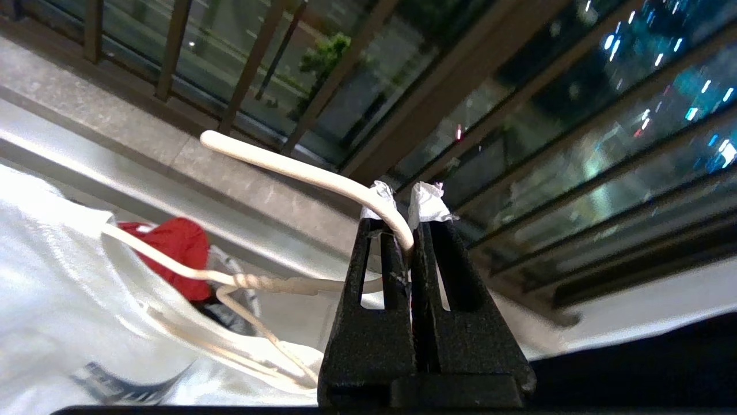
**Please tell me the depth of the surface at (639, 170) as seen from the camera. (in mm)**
699 mm.

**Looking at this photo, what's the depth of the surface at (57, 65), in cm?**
69.7 cm.

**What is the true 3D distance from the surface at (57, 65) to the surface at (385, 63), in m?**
0.624 m.

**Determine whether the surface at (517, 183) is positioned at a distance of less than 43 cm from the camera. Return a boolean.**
False

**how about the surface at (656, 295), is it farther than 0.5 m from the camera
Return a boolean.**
True

